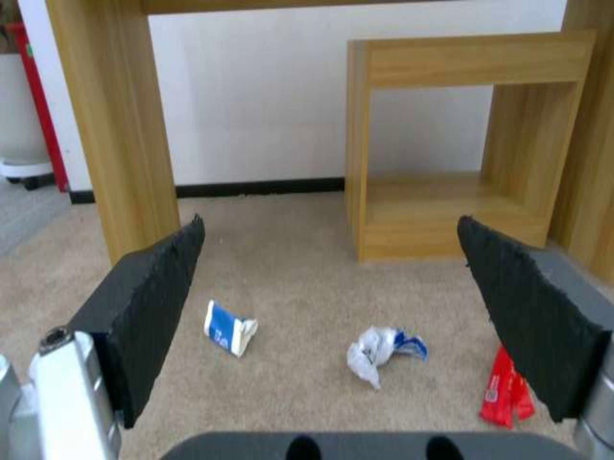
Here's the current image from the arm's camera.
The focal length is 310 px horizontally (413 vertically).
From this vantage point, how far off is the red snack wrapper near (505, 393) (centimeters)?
around 55.0 centimeters
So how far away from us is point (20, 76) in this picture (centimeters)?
around 138.4 centimeters
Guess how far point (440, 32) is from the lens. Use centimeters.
around 120.6 centimeters
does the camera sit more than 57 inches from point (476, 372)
no
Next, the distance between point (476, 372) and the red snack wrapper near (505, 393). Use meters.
around 0.076 meters
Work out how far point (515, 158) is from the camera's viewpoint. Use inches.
around 39.9 inches
